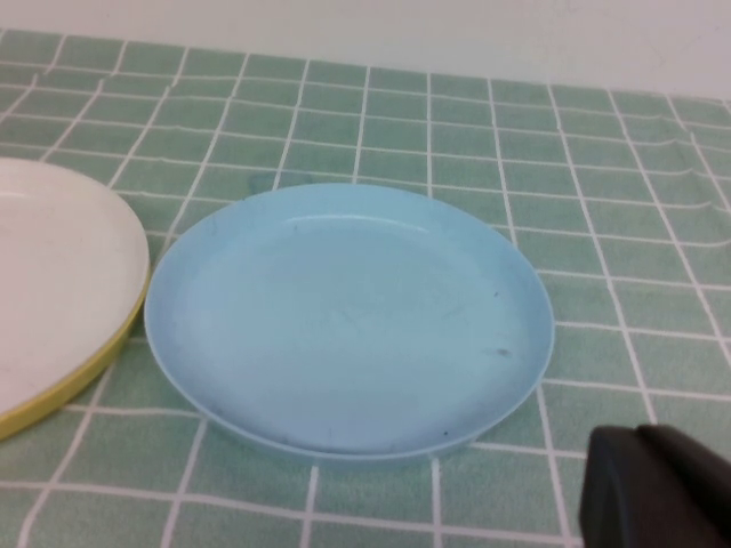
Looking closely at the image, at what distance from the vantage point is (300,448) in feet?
0.91

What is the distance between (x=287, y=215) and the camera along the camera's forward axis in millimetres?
394

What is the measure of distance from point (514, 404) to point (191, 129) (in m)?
0.31

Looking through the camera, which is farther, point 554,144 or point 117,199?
point 554,144

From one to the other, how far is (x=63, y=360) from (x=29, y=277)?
6.5cm

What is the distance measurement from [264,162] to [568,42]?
28.8 centimetres

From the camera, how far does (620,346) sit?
347 millimetres

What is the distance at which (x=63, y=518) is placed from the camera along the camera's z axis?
0.26 metres

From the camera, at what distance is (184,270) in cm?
34.7

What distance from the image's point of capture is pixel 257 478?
0.892 ft

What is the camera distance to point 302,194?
1.312 feet

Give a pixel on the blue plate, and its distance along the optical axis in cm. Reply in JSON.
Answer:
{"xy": [348, 314], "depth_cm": 34.3}

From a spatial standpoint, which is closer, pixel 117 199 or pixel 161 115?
pixel 117 199

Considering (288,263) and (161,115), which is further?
(161,115)

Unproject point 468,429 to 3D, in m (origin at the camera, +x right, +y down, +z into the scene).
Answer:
(0.046, 0.061, 0.286)

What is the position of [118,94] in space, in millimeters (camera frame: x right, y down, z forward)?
(-174, -138, 509)

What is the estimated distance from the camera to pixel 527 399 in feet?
1.03

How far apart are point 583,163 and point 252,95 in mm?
249
